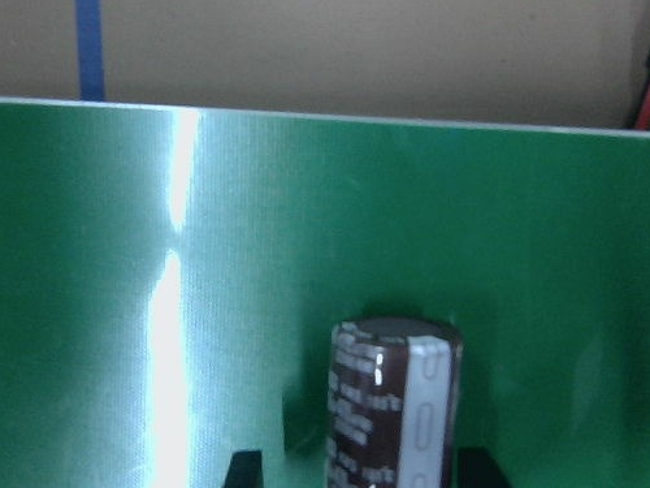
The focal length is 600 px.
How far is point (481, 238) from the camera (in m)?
0.148
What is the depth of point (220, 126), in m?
0.155
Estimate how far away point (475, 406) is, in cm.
15.3
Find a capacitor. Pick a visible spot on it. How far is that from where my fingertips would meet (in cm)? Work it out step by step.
Where the fingertips would meet: at (359, 481), depth ~ 16.0 cm
Capacitor: at (395, 366), depth ~ 13.3 cm
Forward = object depth - fingertip depth = 13.3 - 16.0 = -2.7 cm
Right of the fingertips ~ 0.6 cm
Down from the fingertips ~ -3.5 cm
Straight-line distance = sqrt(forward**2 + right**2 + down**2) = sqrt((-2.7)**2 + 0.6**2 + (-3.5)**2) = 4.5 cm
